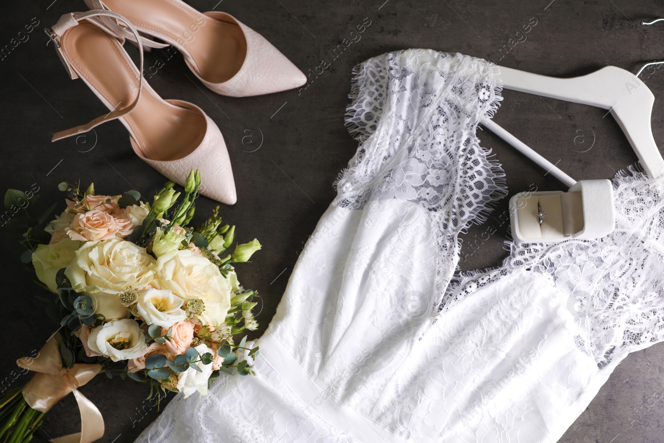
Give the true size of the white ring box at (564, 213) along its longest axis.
about 10cm
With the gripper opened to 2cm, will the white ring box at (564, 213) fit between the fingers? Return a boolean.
false
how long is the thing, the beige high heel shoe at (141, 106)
about 27cm
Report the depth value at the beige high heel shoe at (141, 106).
about 57cm
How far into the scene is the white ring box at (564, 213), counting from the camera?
about 52cm
